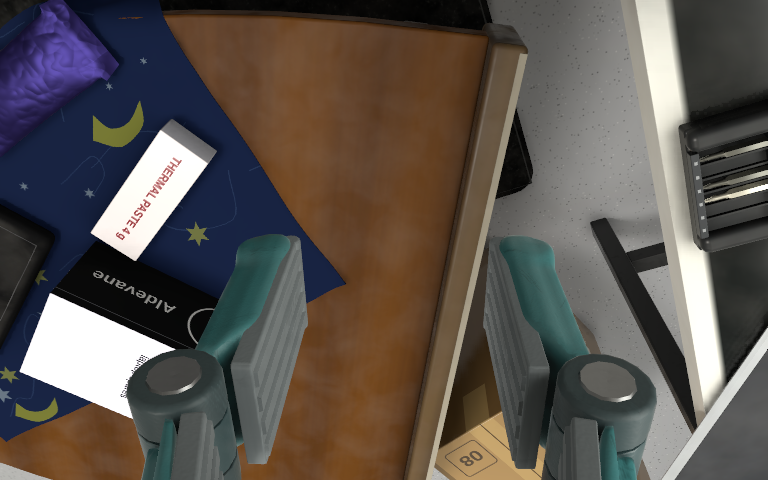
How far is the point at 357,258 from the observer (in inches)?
23.41

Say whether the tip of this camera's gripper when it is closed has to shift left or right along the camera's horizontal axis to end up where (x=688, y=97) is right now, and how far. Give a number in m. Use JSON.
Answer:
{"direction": "right", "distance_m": 0.130}

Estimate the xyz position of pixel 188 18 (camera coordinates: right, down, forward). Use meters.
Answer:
(-0.151, -0.171, 0.492)

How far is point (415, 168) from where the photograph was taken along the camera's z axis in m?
0.547

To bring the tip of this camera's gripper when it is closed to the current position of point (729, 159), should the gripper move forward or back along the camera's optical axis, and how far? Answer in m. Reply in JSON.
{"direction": "forward", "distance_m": 0.143}

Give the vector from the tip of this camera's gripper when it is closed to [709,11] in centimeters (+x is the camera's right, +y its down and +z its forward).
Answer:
(13.0, -10.9, 12.3)

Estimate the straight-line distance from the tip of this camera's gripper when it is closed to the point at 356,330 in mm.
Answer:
508

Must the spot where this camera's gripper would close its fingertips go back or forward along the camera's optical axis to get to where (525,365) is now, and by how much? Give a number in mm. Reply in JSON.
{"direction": "back", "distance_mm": 30}

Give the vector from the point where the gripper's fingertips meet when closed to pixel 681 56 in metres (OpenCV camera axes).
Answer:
(0.123, -0.094, 0.133)

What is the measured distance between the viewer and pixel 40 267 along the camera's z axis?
598 mm

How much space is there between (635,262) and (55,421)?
0.843m

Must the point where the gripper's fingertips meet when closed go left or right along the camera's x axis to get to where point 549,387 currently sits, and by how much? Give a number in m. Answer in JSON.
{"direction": "right", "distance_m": 0.027}

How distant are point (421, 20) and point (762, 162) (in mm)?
774

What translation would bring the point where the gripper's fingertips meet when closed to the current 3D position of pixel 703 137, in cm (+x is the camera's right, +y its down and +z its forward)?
(13.4, -6.0, 13.5)

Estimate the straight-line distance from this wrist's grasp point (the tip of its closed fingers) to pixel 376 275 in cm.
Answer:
46.8

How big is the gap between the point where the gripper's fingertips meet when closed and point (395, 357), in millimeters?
527

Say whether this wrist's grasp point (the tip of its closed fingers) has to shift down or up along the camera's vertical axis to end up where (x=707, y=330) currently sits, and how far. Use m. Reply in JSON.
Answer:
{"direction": "down", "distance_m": 0.032}

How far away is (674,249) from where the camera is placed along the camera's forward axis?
321 mm

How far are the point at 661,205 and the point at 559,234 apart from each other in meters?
0.863

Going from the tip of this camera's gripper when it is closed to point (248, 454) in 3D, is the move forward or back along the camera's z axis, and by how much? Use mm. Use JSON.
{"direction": "back", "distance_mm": 20}
